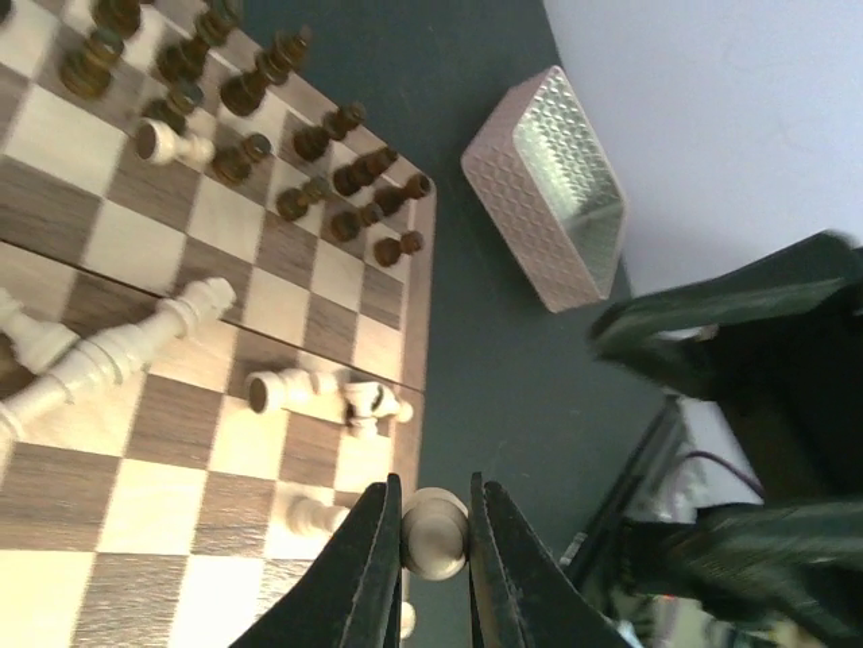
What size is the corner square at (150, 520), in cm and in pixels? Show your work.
Actual size ≈ 2.9 cm
Edges: (145, 553), (159, 465)
Apparent size = sqrt((159 - 145)^2 + (553 - 465)^2) = 89 px
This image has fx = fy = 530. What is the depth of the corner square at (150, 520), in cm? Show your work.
Depth = focal length * actual size / apparent size = 530 * 2.9 / 89 = 17.3 cm
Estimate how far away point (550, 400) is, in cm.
46.0
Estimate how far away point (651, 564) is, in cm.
45.3
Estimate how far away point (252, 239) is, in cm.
23.2
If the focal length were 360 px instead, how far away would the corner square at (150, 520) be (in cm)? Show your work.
Depth = focal length * actual size / apparent size = 360 * 2.9 / 89 = 11.7 cm
